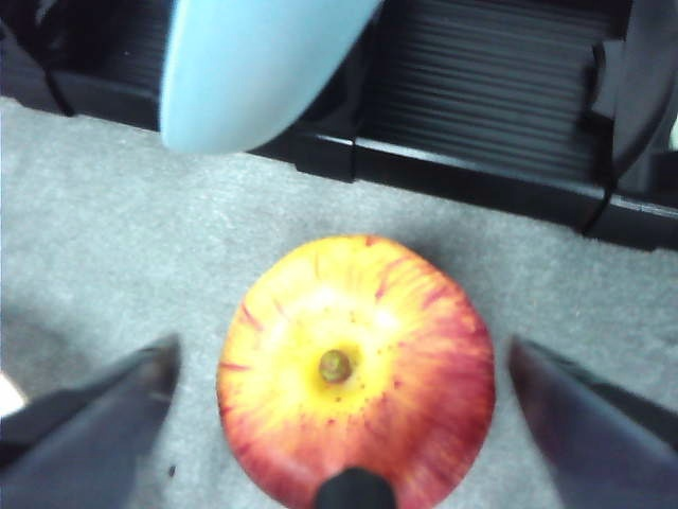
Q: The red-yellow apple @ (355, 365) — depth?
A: 10.6 centimetres
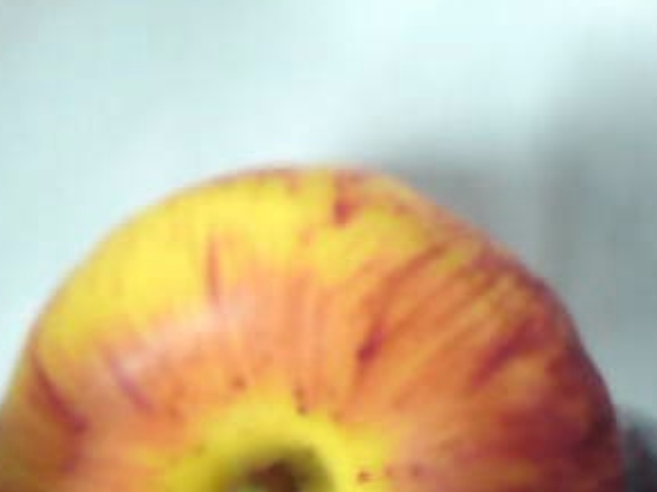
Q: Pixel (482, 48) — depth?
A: 16.5 centimetres
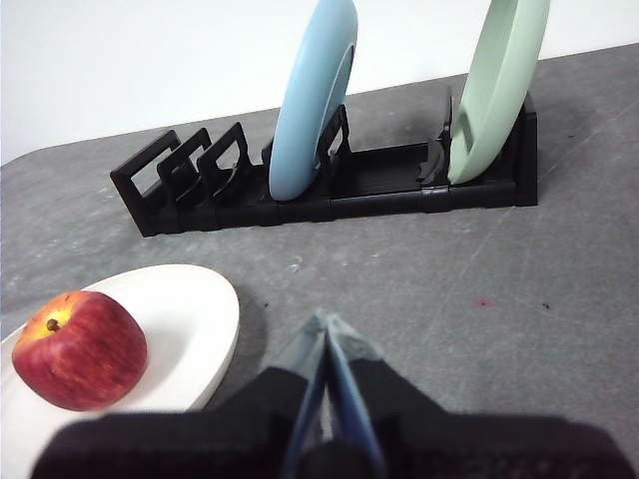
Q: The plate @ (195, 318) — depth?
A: 34.9 centimetres
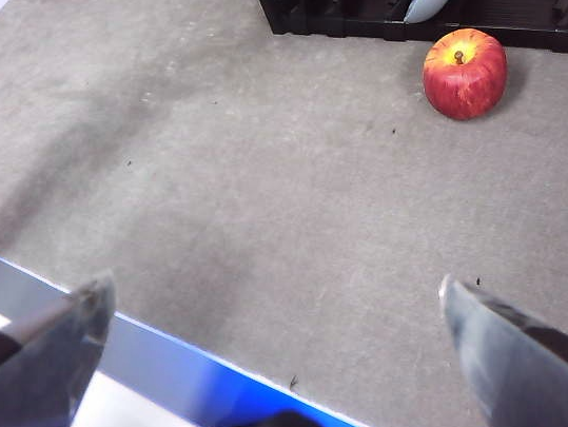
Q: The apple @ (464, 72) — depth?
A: 38.8 centimetres
